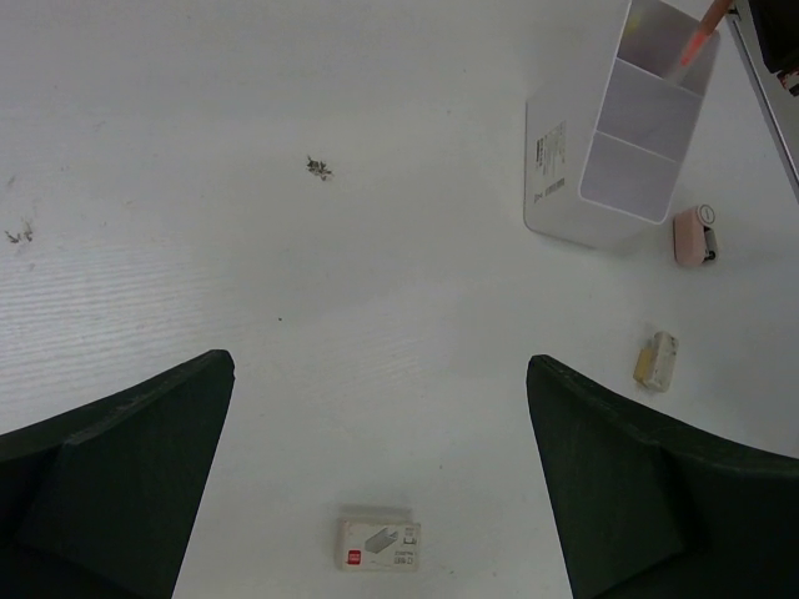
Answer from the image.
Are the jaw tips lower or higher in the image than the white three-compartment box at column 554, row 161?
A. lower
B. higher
A
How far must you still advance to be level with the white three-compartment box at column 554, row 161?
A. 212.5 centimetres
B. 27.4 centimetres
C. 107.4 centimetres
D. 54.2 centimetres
B
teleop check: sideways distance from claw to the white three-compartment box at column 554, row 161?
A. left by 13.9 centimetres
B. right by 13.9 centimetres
B
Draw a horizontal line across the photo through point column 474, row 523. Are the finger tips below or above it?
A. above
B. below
A
